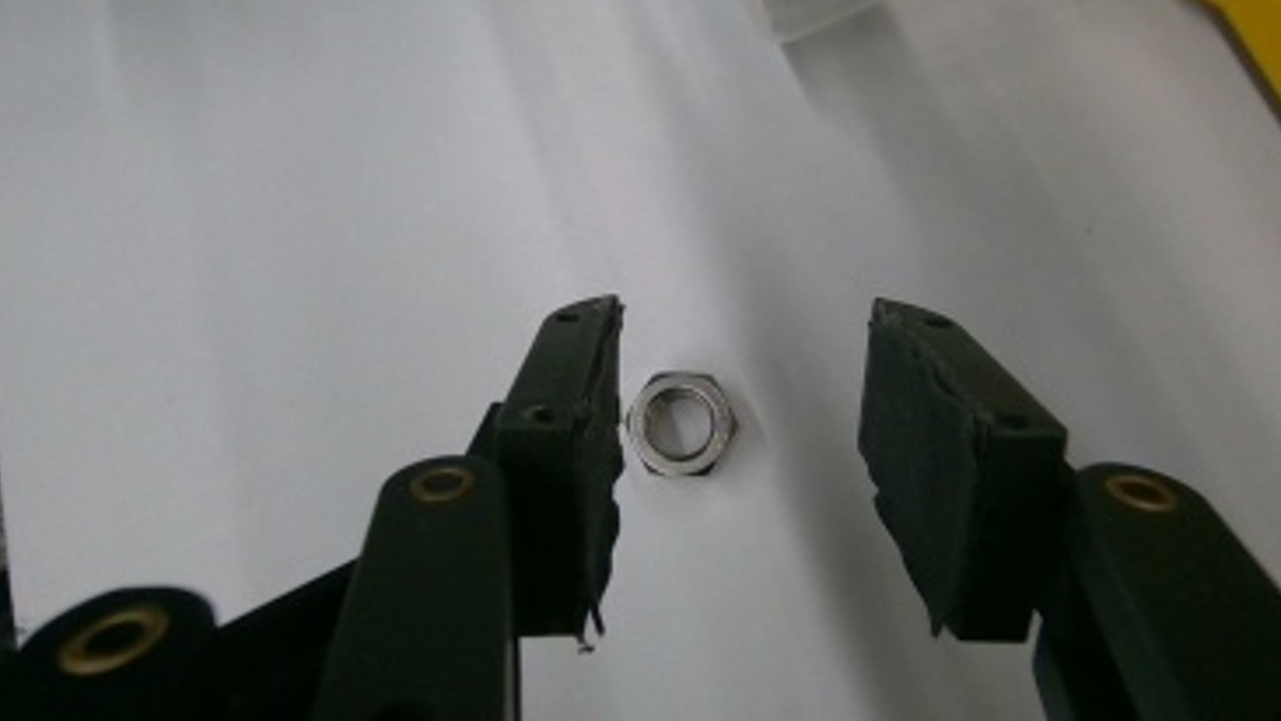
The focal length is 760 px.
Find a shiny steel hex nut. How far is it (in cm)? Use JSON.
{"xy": [670, 386], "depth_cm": 16.2}
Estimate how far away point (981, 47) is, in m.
0.180
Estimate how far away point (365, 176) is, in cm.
19.4
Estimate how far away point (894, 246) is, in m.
0.171
